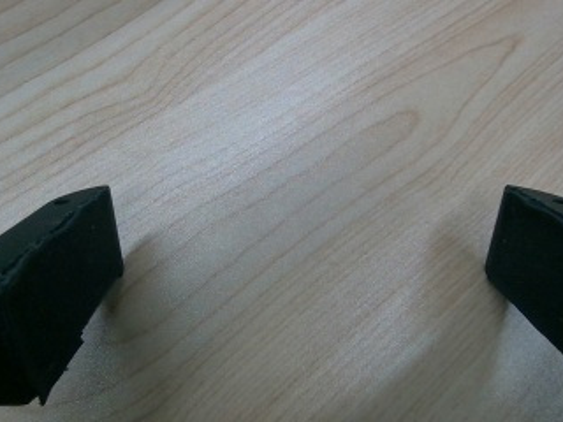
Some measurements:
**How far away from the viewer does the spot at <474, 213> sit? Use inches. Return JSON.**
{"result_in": 4.1}

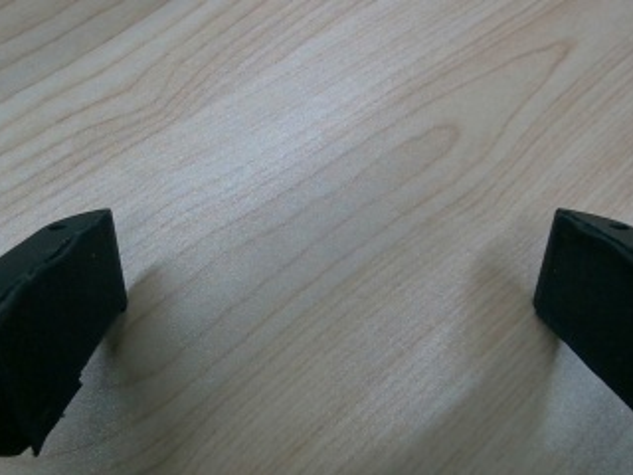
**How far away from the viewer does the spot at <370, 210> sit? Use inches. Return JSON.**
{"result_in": 4.2}

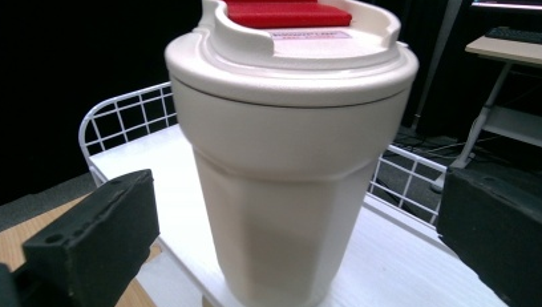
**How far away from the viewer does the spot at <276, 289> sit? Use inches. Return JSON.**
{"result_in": 5.5}

